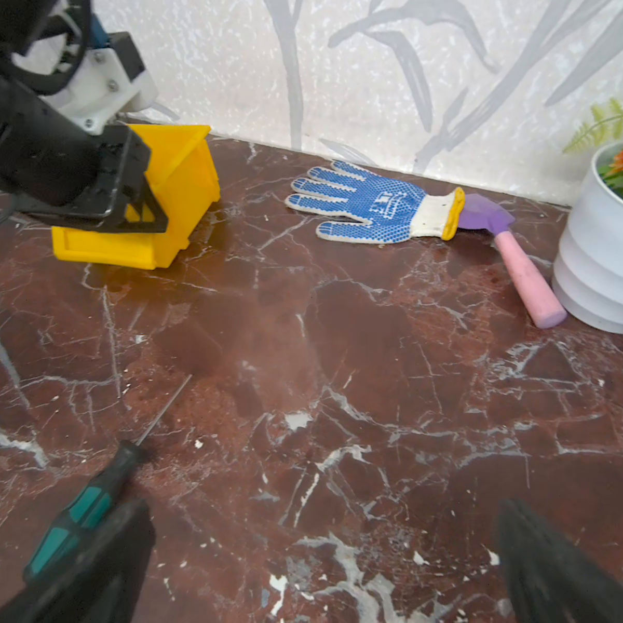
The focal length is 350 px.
### Would it be wrong to say the screwdriver at (80,515) is in the right half of the picture?
yes

### Want the yellow bin at (181,174) farther from the image centre? Push it from which side, left or right?
right

### Would pushing the screwdriver at (80,515) toward the gripper mean moving it leftward in the camera's view?
no

